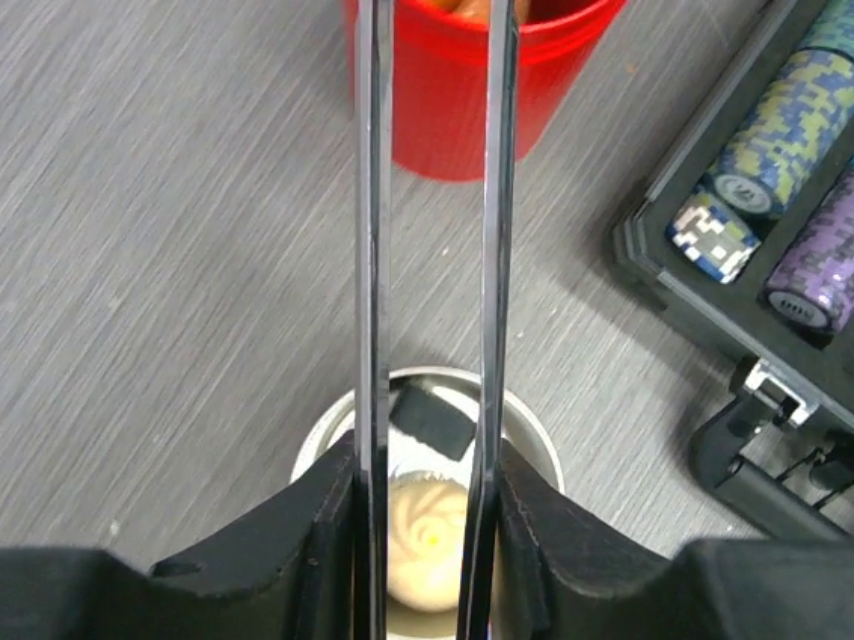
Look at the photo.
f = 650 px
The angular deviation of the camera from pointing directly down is 6°.
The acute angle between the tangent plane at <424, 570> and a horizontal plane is 12°.
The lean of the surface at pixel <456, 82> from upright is 2°.
